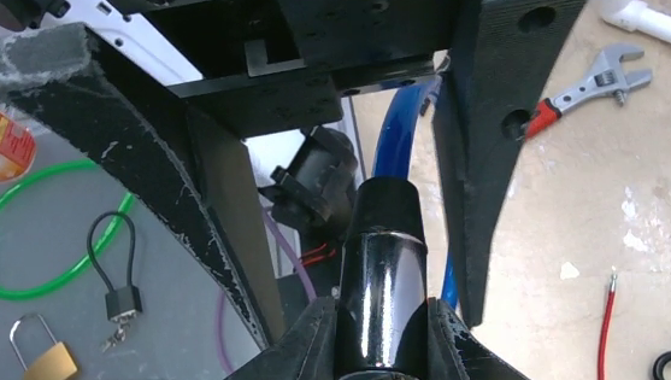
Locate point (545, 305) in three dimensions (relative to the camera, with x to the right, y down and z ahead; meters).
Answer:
(0.200, 0.110, 0.477)

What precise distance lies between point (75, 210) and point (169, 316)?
215mm

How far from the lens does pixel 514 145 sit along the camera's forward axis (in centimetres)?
13.2

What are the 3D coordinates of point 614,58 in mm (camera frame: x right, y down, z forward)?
(315, -149, 568)

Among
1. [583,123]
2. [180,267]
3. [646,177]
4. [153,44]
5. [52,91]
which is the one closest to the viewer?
[52,91]

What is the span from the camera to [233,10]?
0.134 metres

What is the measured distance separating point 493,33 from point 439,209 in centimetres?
46.8

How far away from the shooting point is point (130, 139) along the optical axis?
0.122 meters

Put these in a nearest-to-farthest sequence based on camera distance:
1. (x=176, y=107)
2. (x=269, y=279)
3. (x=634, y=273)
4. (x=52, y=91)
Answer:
(x=52, y=91) < (x=176, y=107) < (x=269, y=279) < (x=634, y=273)

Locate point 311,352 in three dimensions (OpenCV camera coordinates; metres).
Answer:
(-0.004, 0.030, 0.096)

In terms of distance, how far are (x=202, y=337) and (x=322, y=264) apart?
0.147 meters

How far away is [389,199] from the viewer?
0.502ft

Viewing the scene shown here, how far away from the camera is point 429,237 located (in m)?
0.548

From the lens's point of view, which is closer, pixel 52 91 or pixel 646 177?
pixel 52 91

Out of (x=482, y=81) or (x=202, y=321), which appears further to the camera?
(x=202, y=321)

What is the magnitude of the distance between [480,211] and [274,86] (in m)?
0.068

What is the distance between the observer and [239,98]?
0.154 metres

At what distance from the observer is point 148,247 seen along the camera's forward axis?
25.17 inches

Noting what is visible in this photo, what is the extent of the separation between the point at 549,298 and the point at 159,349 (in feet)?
1.340

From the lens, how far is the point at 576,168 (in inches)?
21.01

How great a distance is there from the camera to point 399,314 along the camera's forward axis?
0.132 metres

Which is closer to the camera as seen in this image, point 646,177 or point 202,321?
point 646,177

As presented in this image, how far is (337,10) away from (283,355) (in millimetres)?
72
